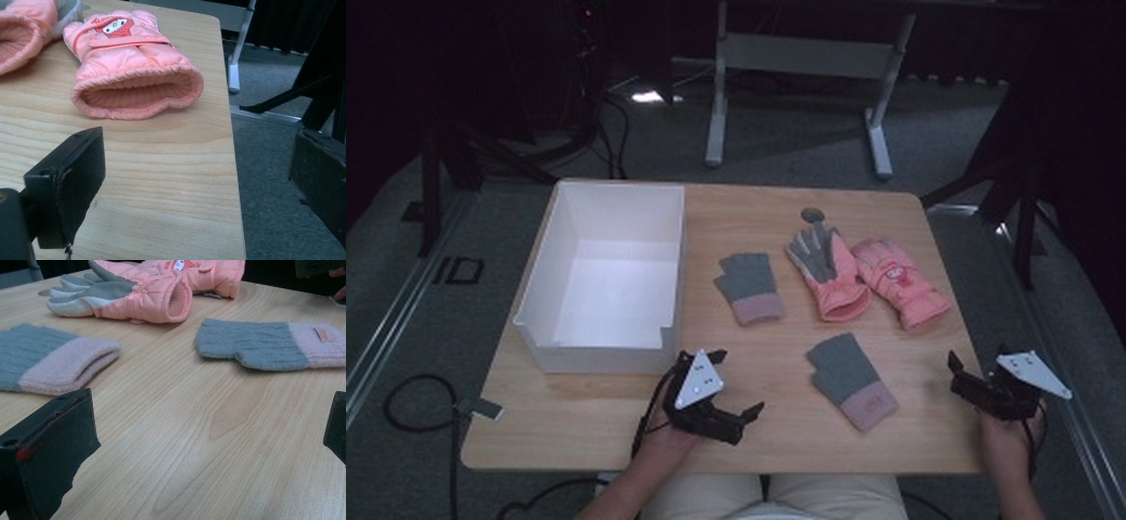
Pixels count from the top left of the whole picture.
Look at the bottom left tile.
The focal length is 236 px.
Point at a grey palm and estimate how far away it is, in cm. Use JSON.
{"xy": [106, 293], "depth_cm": 29.7}
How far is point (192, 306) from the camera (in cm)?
35.1
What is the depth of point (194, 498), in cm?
12.9
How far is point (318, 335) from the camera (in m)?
0.249
